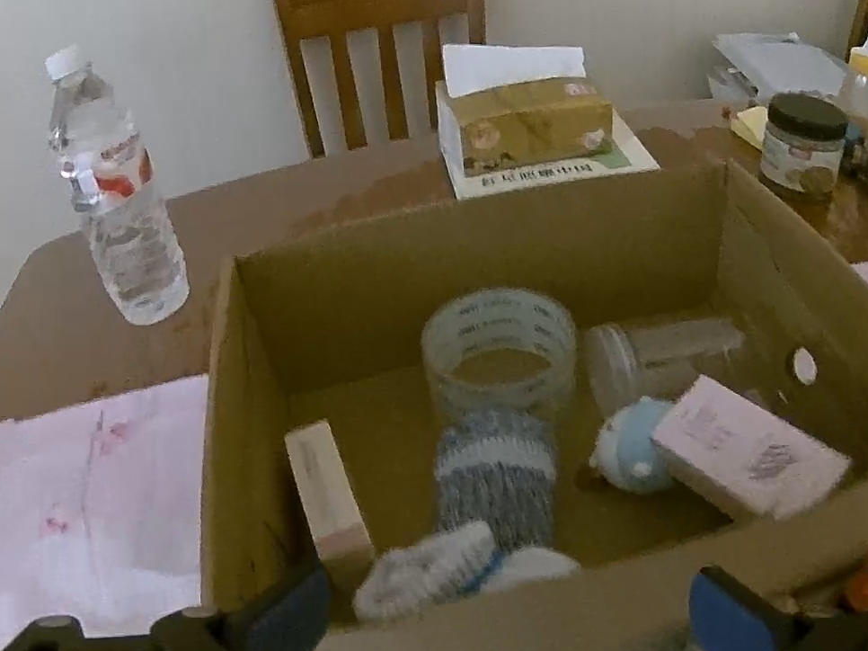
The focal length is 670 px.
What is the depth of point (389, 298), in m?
0.359
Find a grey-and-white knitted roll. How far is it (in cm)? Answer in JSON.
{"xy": [496, 483], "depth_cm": 29.5}
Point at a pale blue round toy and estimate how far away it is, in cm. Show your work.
Pixel: (635, 456)
Opposite edges: (630, 404), (632, 493)
Apparent size = sqrt((632 - 630)^2 + (493 - 404)^2) = 89 px
Actual size: about 4.2 cm
Distance from the camera = focal length * actual size / apparent size = 670 * 4.2 / 89 = 31.6 cm
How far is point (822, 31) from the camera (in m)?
1.243
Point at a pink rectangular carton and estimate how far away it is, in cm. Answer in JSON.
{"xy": [752, 460], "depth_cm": 25.8}
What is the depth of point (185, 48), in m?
1.015
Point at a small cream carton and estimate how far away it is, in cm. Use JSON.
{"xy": [330, 501], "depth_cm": 29.0}
